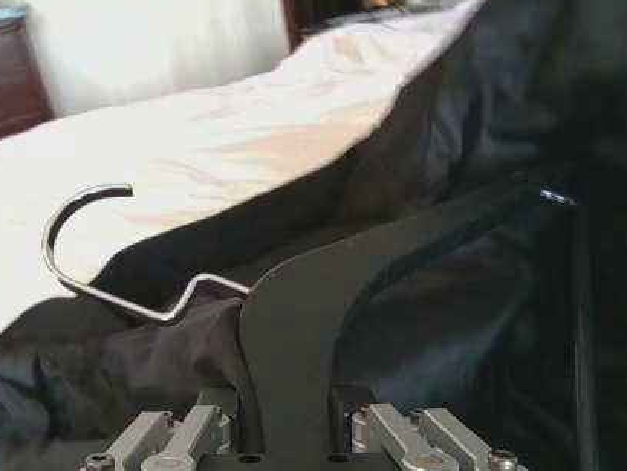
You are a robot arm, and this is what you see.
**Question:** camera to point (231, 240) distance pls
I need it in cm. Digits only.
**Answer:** 54.5

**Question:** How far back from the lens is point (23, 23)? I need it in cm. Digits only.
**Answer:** 266.4

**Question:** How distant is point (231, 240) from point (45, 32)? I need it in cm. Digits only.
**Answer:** 314.3

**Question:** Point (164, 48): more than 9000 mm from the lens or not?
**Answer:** no

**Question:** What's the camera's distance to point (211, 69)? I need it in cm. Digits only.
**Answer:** 371.2

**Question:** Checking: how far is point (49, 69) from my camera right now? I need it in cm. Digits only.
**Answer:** 321.2

